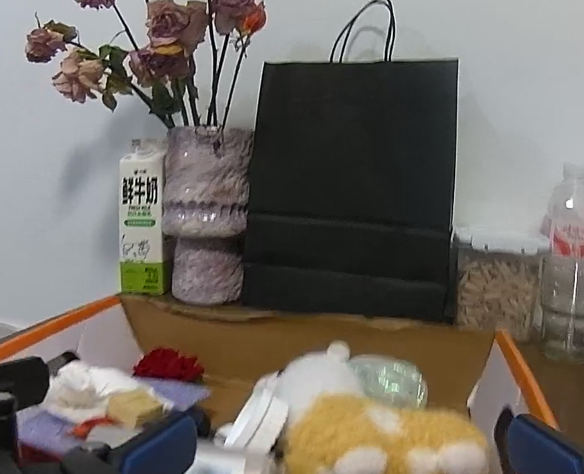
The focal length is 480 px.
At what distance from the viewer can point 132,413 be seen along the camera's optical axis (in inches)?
9.89

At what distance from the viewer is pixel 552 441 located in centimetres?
9.5

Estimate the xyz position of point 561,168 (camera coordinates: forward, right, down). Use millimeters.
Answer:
(576, 360, -104)

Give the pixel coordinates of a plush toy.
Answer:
(386, 444)

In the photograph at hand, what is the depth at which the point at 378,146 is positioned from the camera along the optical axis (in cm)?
55.2

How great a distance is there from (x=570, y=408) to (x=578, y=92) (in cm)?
43.8

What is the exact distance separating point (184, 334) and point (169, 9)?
1.225 feet

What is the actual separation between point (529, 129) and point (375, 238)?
0.270 m

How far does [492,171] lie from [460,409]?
1.245 ft

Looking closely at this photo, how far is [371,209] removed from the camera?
561 mm

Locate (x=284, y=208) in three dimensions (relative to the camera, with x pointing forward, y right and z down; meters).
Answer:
(0.601, -0.009, -0.035)

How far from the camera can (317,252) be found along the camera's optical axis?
588 mm

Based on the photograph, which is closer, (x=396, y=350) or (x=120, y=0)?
(x=396, y=350)

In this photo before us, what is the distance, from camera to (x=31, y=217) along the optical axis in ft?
3.046

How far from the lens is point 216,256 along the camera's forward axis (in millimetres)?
652

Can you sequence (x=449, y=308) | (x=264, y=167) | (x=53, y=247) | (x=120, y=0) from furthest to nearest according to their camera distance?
(x=53, y=247) > (x=120, y=0) > (x=264, y=167) > (x=449, y=308)

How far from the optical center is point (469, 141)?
0.618 m

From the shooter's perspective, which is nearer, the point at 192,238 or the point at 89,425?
the point at 89,425
